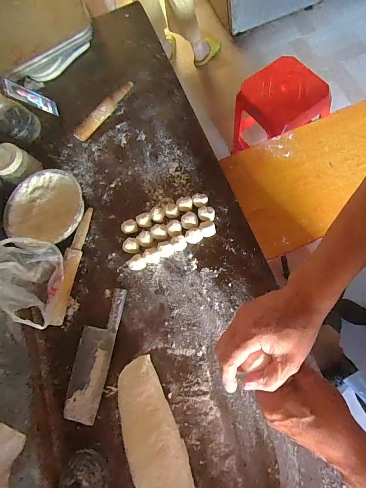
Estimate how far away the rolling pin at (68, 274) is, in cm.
76.7
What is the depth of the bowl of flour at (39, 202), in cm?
81.9
